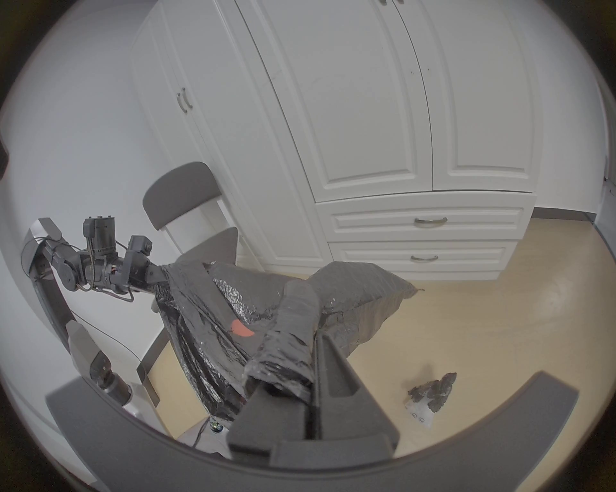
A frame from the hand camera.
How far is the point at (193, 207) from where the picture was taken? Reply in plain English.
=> The distance between the lens and the point at (193, 207) is 66.0 centimeters.
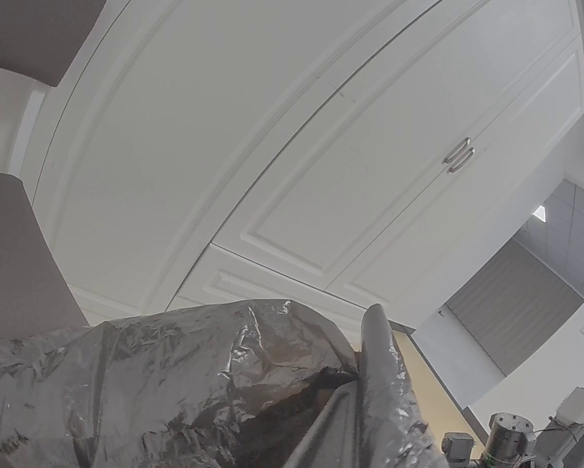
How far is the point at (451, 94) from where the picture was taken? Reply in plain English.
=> The distance between the lens and the point at (451, 94) is 54.6 centimeters.
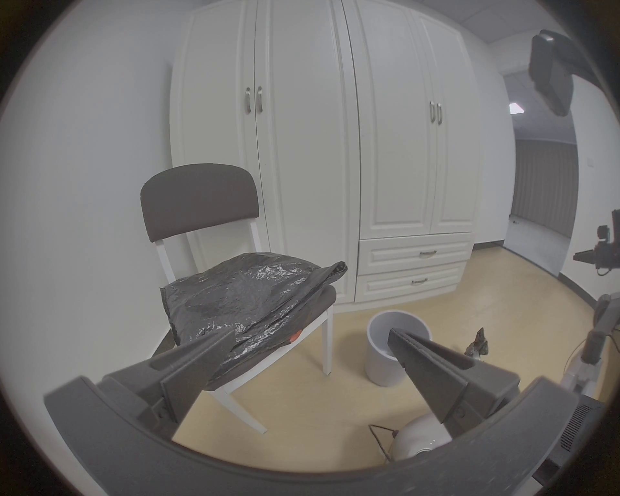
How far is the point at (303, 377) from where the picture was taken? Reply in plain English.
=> The distance between the lens and the point at (303, 377) is 57.6 centimeters.
